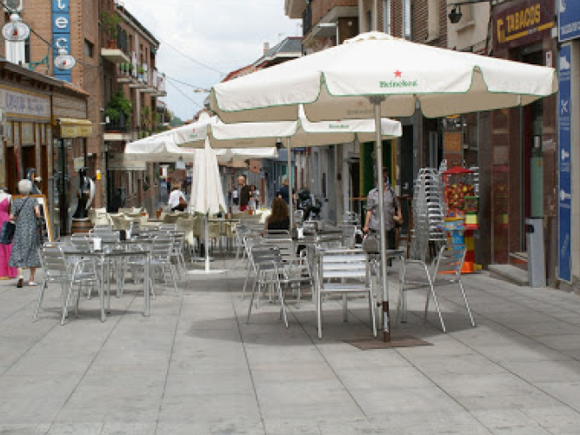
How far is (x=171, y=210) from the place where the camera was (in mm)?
25931

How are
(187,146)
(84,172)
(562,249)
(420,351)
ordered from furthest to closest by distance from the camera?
(84,172)
(187,146)
(562,249)
(420,351)

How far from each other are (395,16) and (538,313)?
641 inches

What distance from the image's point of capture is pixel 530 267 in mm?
14746

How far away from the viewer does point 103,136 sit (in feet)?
160

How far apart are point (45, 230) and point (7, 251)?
2.41 meters

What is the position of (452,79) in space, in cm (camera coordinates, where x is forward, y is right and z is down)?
(908, 142, -120)

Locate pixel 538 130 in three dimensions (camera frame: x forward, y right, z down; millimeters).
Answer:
(16232, 3871, -1348)

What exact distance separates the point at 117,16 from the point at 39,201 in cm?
3445

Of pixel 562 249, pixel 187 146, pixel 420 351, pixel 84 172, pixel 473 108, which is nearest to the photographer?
pixel 420 351

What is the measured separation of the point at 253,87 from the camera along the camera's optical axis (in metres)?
9.51

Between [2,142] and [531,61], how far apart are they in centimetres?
1143

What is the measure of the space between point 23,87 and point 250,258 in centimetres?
1409

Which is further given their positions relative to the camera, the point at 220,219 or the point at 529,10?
the point at 220,219

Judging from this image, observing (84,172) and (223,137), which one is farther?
(84,172)

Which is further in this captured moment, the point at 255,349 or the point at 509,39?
the point at 509,39

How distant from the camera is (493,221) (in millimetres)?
17168

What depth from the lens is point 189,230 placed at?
777 inches

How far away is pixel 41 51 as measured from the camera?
38120mm

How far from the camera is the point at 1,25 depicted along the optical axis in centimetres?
2802

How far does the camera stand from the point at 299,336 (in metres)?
10.6

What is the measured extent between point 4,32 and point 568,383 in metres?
19.5

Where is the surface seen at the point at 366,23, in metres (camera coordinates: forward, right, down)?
(32.25, 2.38, -6.05)
